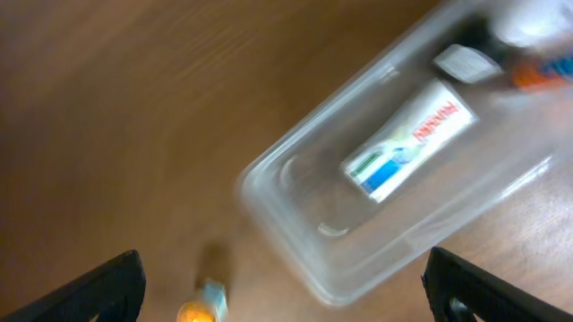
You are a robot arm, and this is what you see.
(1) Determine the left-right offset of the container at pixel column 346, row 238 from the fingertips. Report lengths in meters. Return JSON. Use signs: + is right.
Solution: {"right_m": 0.066}
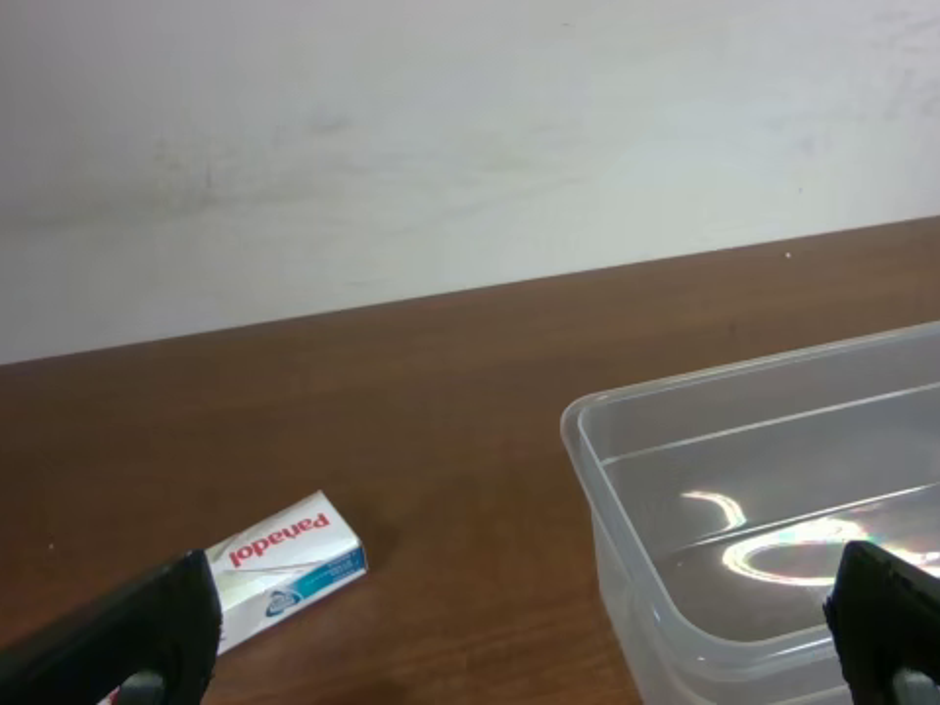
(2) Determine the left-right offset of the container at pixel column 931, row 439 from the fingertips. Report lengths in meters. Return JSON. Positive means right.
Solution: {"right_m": 0.205}
